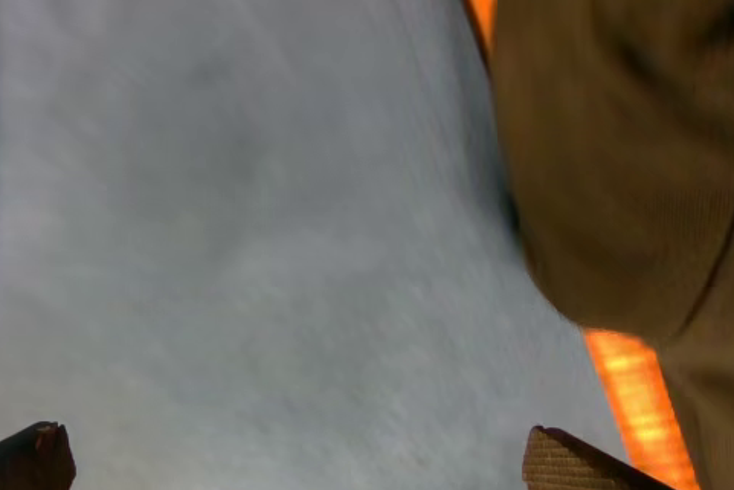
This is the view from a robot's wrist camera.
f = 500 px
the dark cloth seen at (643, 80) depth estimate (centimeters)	11.4
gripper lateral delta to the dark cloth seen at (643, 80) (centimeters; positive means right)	8.0
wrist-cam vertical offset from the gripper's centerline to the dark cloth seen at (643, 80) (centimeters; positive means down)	-6.3
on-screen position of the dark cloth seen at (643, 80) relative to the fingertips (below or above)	above
